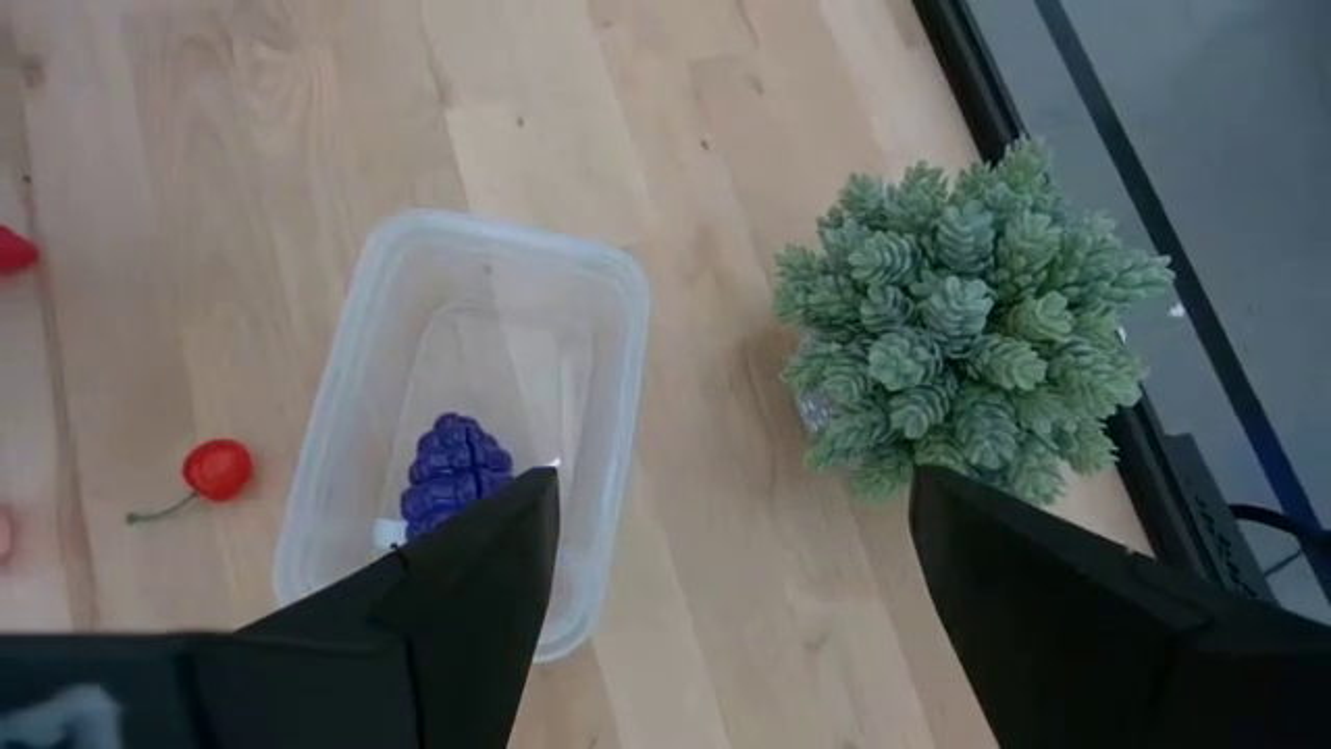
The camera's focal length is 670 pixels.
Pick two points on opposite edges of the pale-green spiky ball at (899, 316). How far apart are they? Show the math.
True size ≈ 12.3 cm
Edge pixels: (775, 312), (1116, 325)
Apparent size = √((1116 - 775)² + (325 - 312)²) = 341 px
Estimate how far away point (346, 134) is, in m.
0.342
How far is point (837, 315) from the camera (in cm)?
25.9
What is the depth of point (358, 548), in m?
0.296
